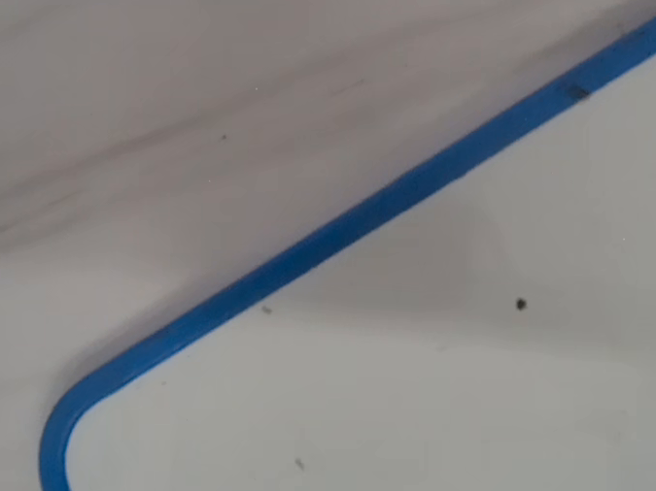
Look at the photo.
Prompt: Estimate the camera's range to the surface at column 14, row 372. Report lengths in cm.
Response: 15.2 centimetres

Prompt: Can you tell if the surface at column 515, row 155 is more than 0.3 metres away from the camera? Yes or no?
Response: no

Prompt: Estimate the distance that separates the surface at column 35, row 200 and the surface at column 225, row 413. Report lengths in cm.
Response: 6.1 centimetres

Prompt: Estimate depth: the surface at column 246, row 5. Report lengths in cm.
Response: 13.6 centimetres

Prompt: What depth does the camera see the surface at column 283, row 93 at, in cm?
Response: 13.8 centimetres

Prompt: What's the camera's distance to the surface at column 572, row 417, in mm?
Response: 140 millimetres

